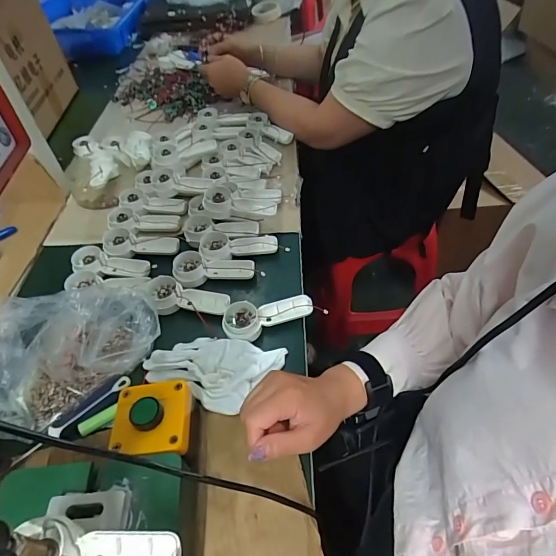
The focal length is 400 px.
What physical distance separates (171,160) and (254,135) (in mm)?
184

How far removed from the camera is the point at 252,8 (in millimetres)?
1285

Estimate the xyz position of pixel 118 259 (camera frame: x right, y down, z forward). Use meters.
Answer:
(-0.231, -0.028, 0.577)

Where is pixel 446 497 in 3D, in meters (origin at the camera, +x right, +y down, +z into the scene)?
(0.127, 0.165, 0.299)

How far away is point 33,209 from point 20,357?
31.1cm

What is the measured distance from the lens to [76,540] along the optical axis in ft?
0.860

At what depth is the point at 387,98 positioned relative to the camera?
63.0 centimetres

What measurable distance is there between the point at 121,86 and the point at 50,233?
56.3cm

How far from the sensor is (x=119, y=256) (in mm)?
580

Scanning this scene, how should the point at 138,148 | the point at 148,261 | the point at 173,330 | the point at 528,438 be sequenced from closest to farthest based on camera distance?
the point at 528,438, the point at 173,330, the point at 148,261, the point at 138,148

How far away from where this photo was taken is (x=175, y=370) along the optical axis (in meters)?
0.458

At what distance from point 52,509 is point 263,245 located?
37.6 cm

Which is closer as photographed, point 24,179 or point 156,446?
point 156,446

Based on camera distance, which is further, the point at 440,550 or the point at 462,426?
the point at 440,550

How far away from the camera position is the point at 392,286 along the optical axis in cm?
152.6

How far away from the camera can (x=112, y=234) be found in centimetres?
59.4

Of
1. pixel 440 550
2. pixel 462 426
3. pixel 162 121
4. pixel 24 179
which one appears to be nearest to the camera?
pixel 462 426

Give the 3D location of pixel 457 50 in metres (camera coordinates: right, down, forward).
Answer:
(0.264, -0.334, 0.576)

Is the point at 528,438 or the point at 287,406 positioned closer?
the point at 528,438

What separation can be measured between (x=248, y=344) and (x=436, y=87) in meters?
0.492

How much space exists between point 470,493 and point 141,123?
2.961 ft

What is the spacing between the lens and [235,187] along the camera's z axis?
655 mm

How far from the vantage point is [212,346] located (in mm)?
472
